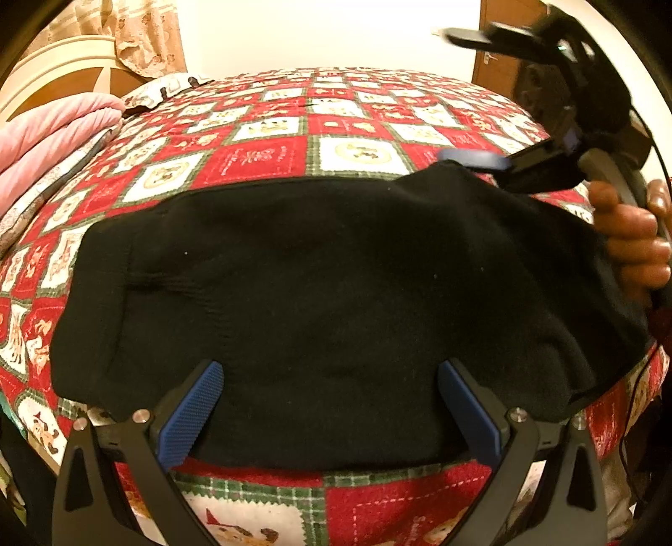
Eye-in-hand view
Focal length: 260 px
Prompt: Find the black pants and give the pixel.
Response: (318, 290)

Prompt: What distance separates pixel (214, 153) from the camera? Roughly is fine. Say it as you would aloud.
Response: Twenty-two centimetres

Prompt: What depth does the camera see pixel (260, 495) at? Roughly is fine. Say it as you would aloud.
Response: Eight centimetres

